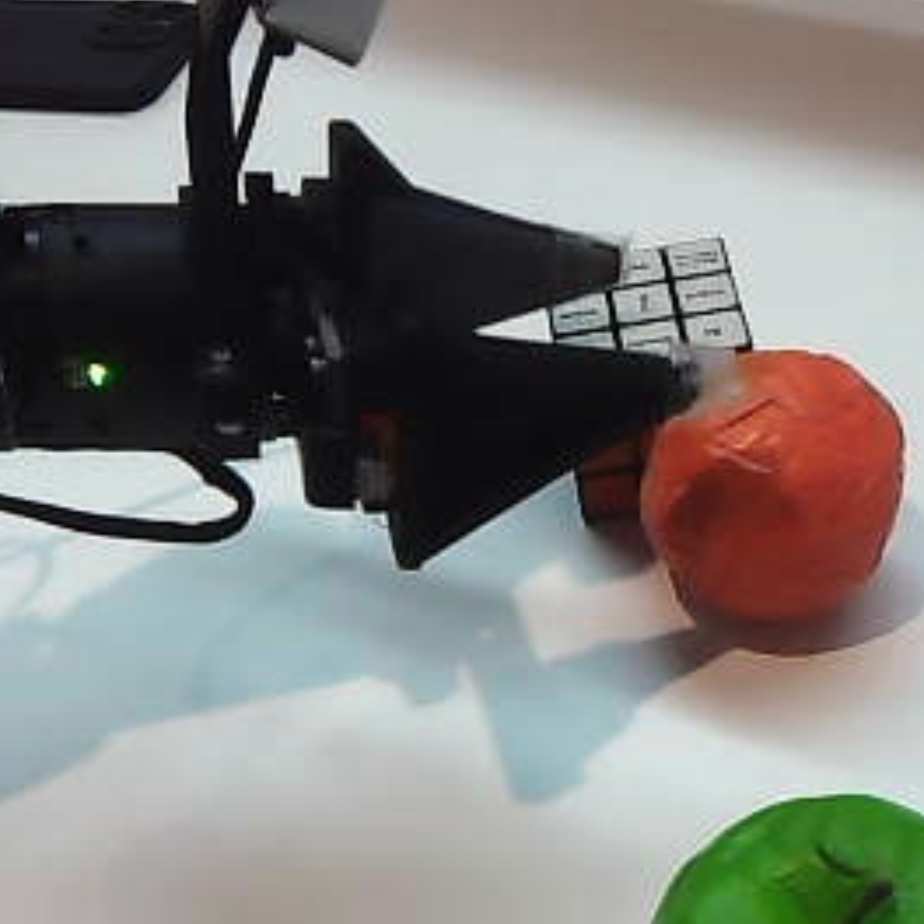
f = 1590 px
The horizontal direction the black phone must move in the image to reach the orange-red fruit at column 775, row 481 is right.
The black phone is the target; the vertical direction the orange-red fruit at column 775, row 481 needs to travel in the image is up.
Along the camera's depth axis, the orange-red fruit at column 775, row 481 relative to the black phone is closer.
